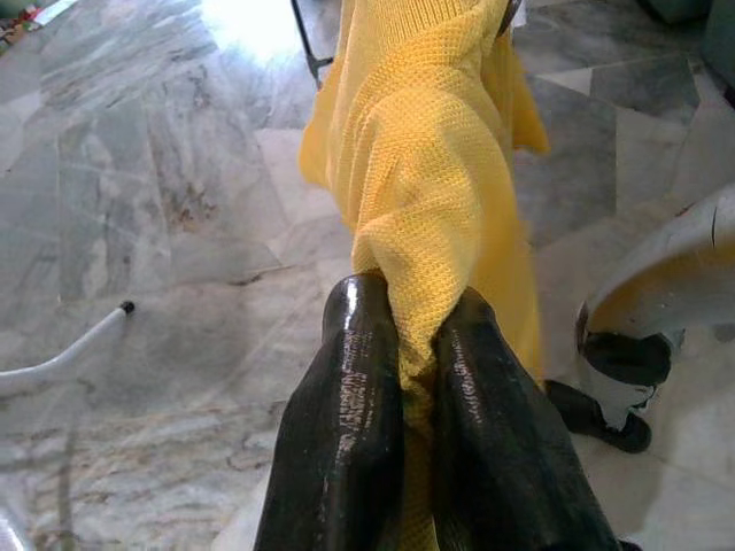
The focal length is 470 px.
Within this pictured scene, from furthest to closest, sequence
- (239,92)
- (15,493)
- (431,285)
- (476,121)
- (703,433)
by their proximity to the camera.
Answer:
(239,92) → (15,493) → (703,433) → (476,121) → (431,285)

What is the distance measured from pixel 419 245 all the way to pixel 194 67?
1.73 metres

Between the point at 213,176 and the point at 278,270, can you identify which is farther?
the point at 213,176

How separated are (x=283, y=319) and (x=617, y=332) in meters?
0.68

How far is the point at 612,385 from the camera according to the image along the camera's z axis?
20.11 inches

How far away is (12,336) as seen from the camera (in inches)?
42.85

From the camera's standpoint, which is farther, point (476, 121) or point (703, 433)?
point (703, 433)

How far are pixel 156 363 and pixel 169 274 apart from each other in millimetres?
220

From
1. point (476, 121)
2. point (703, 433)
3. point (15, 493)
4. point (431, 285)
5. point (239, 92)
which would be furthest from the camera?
point (239, 92)

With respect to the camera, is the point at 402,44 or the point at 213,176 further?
the point at 213,176

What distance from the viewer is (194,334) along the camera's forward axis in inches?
39.27

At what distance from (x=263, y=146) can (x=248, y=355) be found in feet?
2.00

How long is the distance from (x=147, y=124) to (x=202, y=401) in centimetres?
94.1

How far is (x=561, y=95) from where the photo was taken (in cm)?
117.5

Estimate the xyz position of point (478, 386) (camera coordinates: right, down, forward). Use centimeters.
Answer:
(1.4, 1.5, 6.1)

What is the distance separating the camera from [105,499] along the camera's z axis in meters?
0.86

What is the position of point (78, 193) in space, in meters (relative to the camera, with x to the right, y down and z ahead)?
(-0.838, -0.226, 1.309)

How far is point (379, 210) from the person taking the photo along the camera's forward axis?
91 mm

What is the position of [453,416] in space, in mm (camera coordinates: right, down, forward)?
(10, 19, 61)

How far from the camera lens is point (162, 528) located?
814 millimetres

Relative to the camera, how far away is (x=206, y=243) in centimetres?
112.4

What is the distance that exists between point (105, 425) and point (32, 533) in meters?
0.21

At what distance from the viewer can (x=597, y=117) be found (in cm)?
111.3
